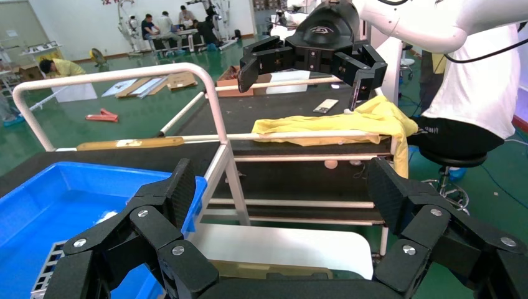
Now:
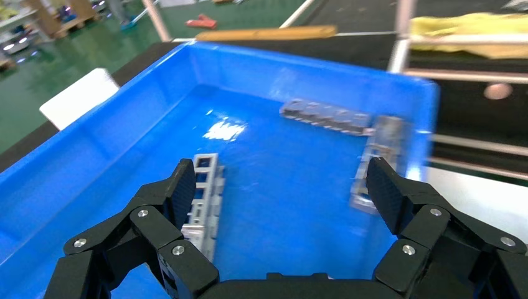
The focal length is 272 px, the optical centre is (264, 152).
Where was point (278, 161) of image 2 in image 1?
hidden
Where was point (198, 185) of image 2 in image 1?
[51, 263]
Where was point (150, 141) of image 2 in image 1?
[18, 240]
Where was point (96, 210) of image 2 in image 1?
out of view
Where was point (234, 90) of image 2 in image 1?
[96, 192]
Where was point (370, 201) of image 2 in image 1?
hidden
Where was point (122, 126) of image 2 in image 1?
out of view
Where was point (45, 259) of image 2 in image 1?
out of view
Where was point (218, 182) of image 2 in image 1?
hidden
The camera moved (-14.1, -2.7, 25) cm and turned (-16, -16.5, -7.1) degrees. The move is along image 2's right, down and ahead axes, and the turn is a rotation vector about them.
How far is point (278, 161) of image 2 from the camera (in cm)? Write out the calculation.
In image 1: hidden, so can't triangulate
Depth by eye ~ 33.8 cm
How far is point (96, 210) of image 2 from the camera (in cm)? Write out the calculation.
In image 1: out of view, so can't triangulate
Depth by eye ~ 31.3 cm
